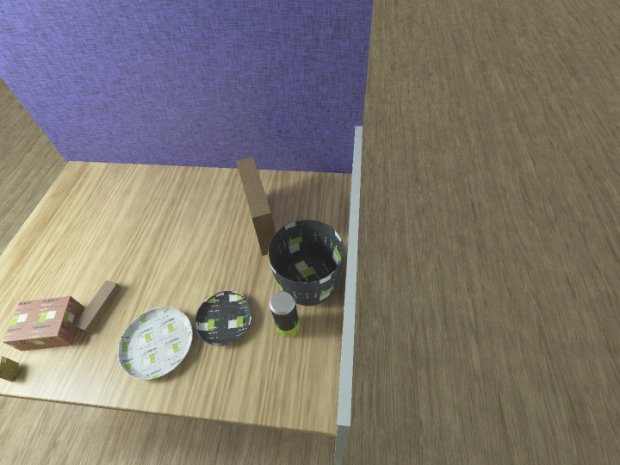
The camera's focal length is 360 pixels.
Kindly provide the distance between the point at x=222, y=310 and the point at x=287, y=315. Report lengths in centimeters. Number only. 21.7
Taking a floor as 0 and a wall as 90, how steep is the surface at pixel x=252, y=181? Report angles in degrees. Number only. 0
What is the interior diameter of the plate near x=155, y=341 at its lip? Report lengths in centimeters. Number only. 16.3
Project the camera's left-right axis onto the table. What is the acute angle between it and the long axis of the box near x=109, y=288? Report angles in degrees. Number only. 73
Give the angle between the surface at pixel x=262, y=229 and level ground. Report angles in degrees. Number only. 90
